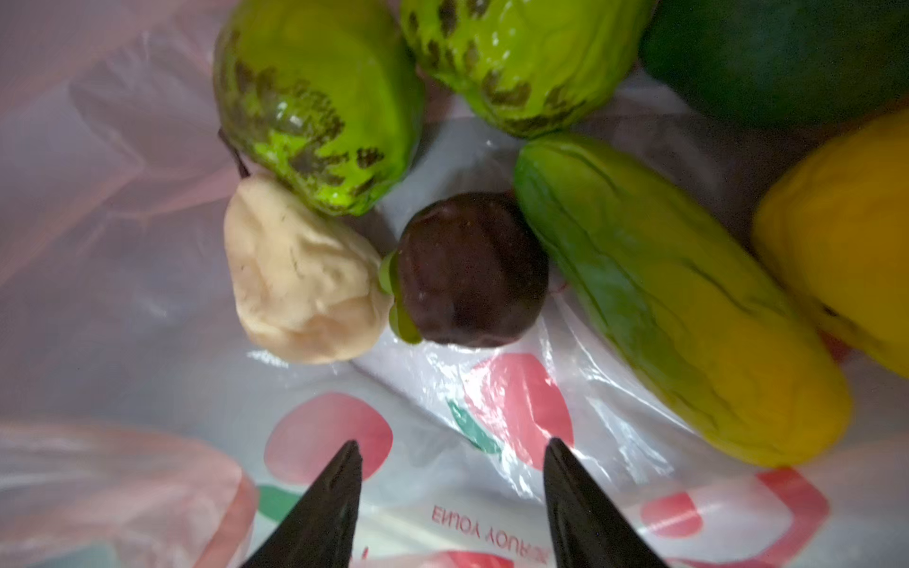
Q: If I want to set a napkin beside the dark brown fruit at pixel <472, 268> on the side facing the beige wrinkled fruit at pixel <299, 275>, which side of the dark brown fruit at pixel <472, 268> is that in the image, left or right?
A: left
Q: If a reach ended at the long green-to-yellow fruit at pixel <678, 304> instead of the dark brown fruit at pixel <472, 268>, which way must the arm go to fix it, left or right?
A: left
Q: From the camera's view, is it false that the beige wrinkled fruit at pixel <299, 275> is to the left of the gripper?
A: no
